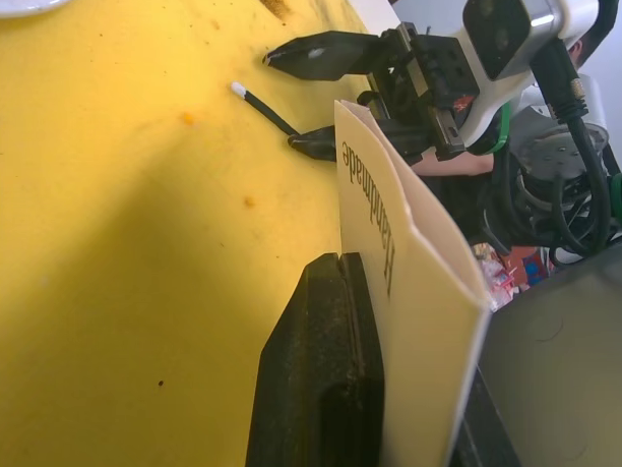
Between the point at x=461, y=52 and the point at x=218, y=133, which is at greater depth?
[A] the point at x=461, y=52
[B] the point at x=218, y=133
A
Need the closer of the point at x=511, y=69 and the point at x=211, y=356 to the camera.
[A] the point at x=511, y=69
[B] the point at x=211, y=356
B
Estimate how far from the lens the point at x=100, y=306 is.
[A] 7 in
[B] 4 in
B
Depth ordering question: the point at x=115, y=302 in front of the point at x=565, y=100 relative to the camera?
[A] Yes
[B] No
A
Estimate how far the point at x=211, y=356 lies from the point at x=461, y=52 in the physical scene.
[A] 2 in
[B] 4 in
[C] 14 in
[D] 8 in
D
